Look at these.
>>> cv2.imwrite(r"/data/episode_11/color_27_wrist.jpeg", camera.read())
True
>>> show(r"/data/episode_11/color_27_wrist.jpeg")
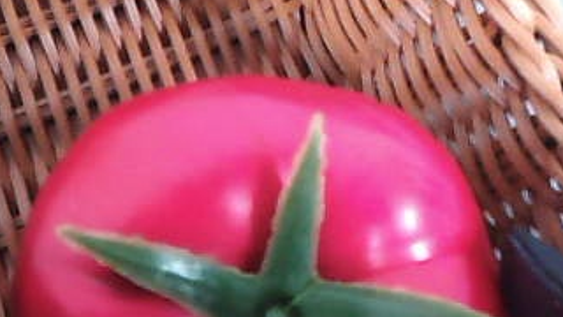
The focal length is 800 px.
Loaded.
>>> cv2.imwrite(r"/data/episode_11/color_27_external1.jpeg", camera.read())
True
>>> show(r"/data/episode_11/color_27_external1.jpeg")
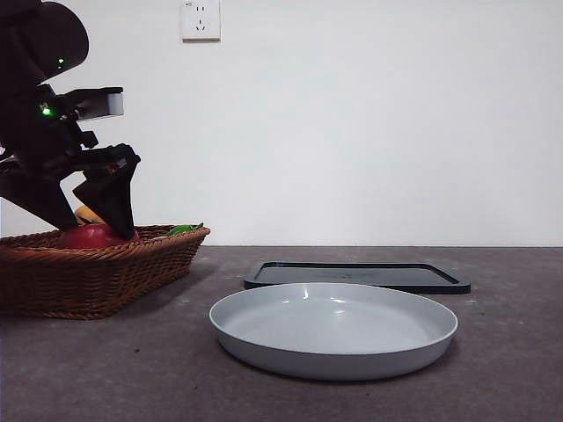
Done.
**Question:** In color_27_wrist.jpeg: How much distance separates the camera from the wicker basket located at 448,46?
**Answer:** 15.4 cm

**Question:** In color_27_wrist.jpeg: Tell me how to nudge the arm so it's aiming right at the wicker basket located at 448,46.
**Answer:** 3.7 cm right, 2.0 cm up

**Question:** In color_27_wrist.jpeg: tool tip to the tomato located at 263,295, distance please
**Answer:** 1.2 cm

